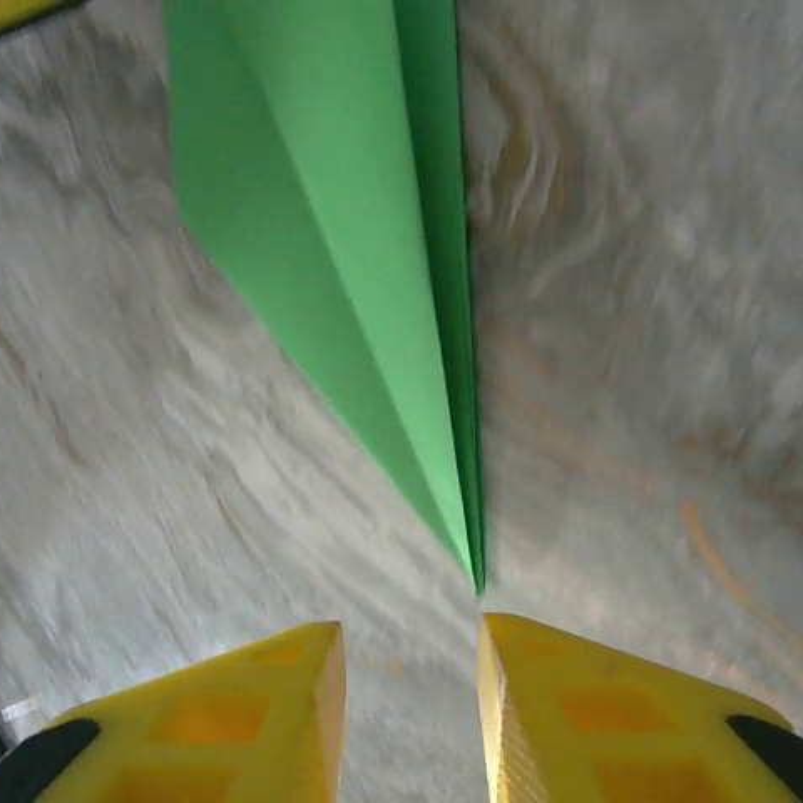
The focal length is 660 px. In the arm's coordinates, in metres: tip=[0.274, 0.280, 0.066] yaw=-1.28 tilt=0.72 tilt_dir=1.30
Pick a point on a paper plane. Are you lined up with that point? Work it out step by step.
Paper plane: at (353, 251)
Going straight down, the gripper lands at: (560, 553)
Offset right in the picture ≈ -0.051 m
Offset up in the picture ≈ 0.066 m
Picture right, in the arm's axes = (cos(yaw), sin(yaw)) = (cos(-1.28), sin(-1.28)) = (0.287, -0.958)
Picture up, in the arm's axes = (-sin(yaw), cos(yaw)) = (0.958, 0.287)
Move = offset right × picture right + offset up × picture up = -0.051 × (0.287, -0.958) + 0.066 × (0.958, 0.287) = (0.049, 0.068) m
New position = tip + move = (0.274, 0.280) + (0.049, 0.068) = (0.323, 0.348) m
Length of the move = √(0.049² + 0.068²) = 0.084 m
Lined up (within 0.02 m)? 0.084 ≥ 0.02, so no
